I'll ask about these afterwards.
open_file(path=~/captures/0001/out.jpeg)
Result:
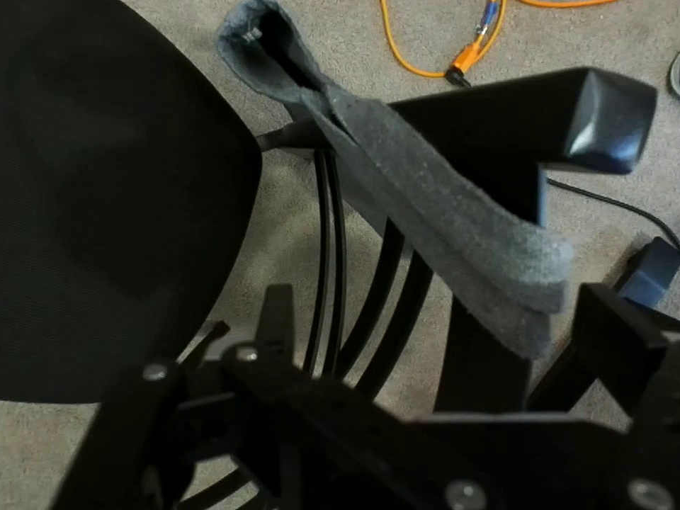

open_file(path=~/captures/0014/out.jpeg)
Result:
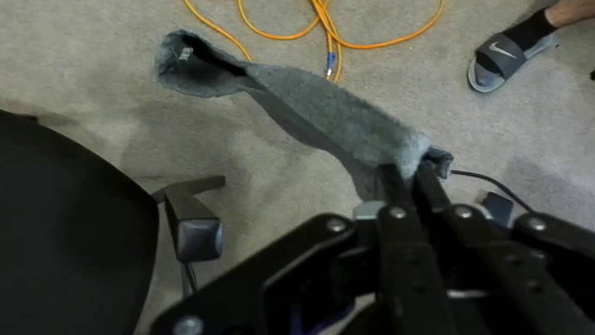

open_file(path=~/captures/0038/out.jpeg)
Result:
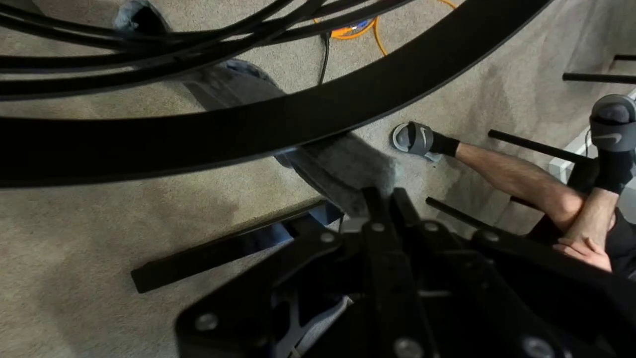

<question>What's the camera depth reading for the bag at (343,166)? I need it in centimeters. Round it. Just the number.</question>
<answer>17</answer>
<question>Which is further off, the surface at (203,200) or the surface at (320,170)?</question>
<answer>surface at (203,200)</answer>
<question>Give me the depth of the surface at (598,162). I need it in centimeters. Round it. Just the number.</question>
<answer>108</answer>
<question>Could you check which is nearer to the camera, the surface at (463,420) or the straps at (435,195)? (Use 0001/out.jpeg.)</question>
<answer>surface at (463,420)</answer>
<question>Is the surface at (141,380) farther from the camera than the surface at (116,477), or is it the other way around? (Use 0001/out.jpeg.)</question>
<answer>surface at (141,380)</answer>
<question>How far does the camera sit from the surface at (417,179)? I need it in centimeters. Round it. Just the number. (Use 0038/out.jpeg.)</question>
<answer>157</answer>
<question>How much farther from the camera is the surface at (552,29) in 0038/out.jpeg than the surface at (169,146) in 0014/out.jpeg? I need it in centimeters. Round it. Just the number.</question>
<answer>48</answer>
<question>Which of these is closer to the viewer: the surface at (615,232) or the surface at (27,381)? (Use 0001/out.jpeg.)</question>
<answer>surface at (27,381)</answer>
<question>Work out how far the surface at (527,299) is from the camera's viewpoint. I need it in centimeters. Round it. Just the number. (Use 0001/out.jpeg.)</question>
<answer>17</answer>
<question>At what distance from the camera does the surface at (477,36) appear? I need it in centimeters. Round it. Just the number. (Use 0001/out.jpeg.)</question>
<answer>109</answer>
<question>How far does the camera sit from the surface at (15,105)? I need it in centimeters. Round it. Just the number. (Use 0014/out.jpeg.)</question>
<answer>122</answer>
